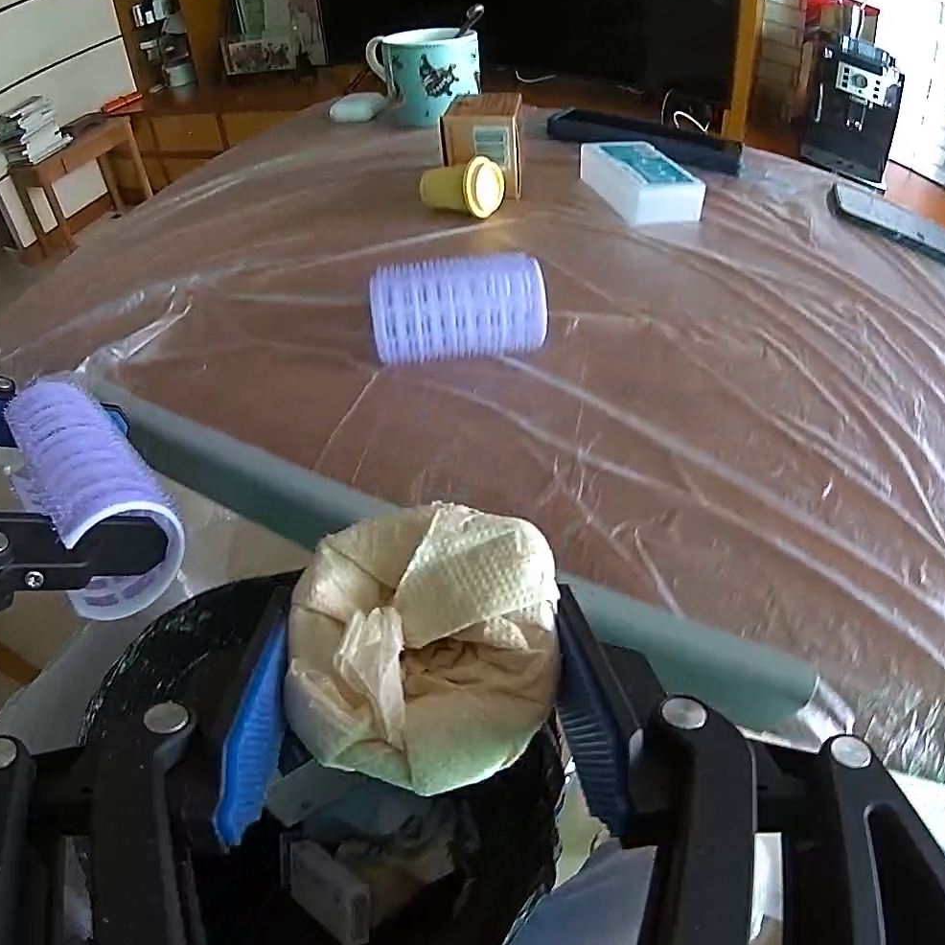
Camera depth of the cup relative to the lilac hair roller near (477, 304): farther.
To get the box near (477, 123) to the position of the cup near (424, 71), move it in camera terms 1.2 inches left, 4.6 inches up and 3.8 inches forward.
The way the box near (477, 123) must go, vertically in the frame, to land at the lilac hair roller is down.
